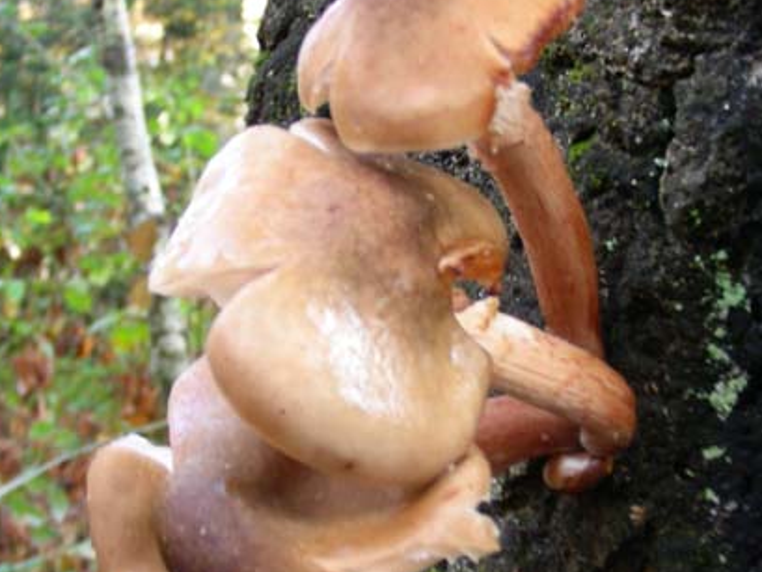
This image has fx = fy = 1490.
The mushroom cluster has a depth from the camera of 0.250 meters.
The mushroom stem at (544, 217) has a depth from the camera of 0.292 meters.
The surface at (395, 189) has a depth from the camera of 0.274 meters.
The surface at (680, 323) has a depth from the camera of 0.313 meters.
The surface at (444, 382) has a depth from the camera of 0.259 meters.
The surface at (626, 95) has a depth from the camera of 0.321 meters.
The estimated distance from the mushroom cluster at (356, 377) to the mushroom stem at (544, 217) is 0.062 meters.
